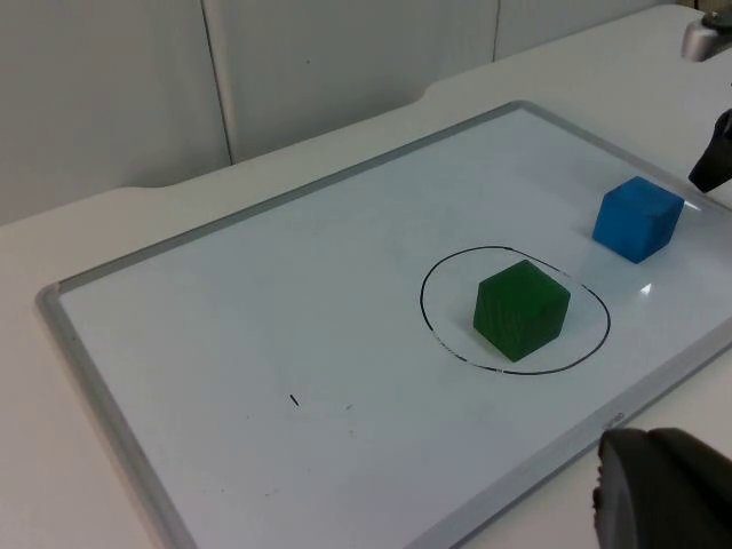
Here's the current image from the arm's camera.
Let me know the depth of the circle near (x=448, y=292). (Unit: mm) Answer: About 589 mm from the camera.
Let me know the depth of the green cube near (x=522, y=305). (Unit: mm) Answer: About 502 mm from the camera.
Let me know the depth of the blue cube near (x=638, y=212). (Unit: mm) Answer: About 585 mm from the camera.
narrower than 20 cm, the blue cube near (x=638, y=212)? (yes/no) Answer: Yes
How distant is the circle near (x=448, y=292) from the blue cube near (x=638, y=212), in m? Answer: Around 0.170 m, point to point.
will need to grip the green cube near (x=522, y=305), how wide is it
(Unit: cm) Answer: Looks like 7.0 cm.
